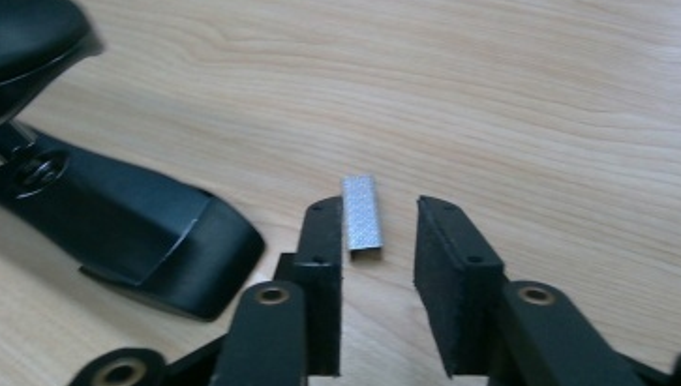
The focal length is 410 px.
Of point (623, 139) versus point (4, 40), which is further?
point (623, 139)

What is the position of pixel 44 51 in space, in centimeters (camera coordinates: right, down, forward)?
(-5.9, -2.8, 8.2)

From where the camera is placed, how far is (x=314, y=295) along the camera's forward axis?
7.5 cm

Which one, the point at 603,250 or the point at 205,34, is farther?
the point at 205,34

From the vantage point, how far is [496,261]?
74 millimetres

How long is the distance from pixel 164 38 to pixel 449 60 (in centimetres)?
18.4

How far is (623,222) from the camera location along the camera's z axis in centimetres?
15.3

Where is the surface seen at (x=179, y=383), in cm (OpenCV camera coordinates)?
(-2.4, 2.9, 6.1)

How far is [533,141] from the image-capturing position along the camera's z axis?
0.597 ft

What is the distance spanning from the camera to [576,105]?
193mm

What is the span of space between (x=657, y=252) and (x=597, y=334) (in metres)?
0.113

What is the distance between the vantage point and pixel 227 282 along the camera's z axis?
0.150 metres

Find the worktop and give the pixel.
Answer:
(558, 100)

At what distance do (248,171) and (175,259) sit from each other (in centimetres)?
5.6

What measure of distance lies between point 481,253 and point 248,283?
0.102m

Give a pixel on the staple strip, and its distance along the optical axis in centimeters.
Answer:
[359, 214], 15.7 centimeters

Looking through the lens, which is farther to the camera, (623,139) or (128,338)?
(623,139)

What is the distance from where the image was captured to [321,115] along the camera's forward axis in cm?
20.8

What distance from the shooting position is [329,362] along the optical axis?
0.079 m
